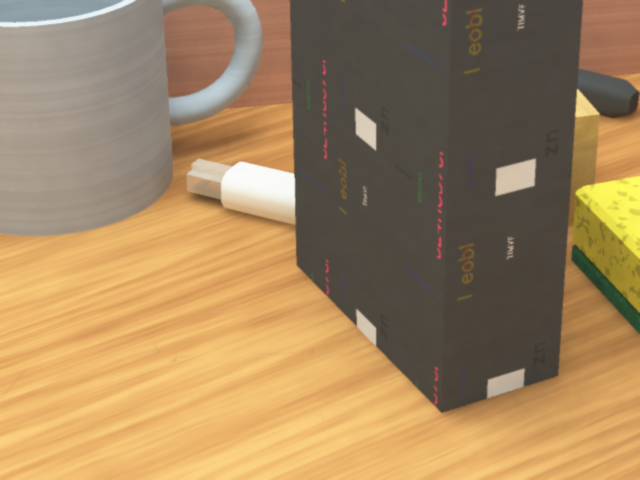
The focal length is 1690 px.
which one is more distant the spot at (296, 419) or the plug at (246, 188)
the plug at (246, 188)
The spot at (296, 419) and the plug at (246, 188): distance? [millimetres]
118 mm
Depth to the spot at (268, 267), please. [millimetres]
544 mm
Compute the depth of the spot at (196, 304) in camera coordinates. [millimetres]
525 mm
